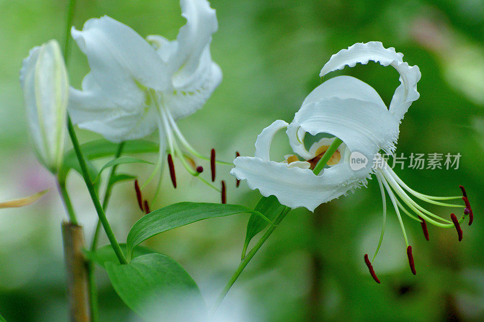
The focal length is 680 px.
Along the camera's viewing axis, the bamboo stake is 41.9 centimetres out.
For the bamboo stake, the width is 1.2 centimetres.
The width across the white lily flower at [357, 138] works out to 12.0 centimetres.
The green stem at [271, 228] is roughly 0.3 centimetres across.
